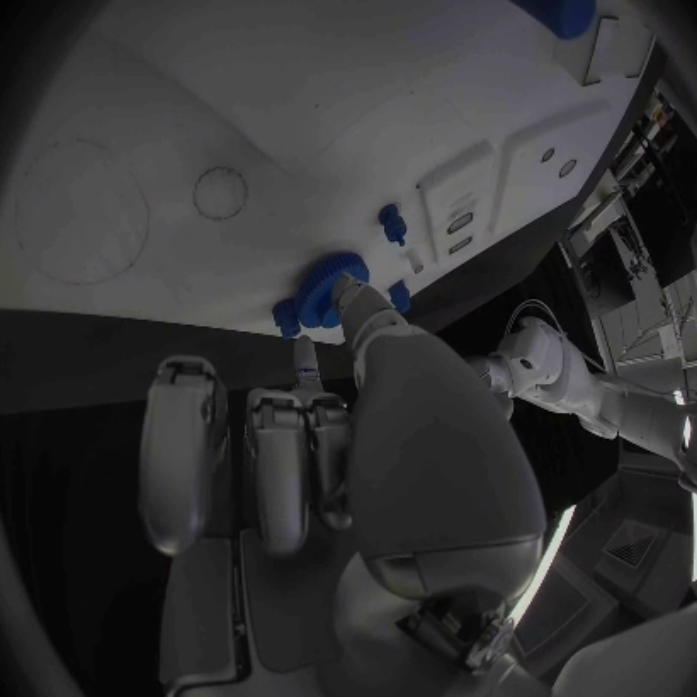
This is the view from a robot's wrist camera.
the gear at [320, 293] depth (from camera) - 0.157 meters
point [412, 186] depth value - 0.123 meters
the gear at [320, 293]–point [301, 266] distance - 0.020 meters
point [267, 199]–point [439, 301] distance - 0.335 meters
point [412, 186] distance from point [546, 294] - 1.500 meters
3D distance between point [396, 206] and point [317, 174] - 0.061 meters
point [546, 294] depth from viewpoint - 1.058 meters
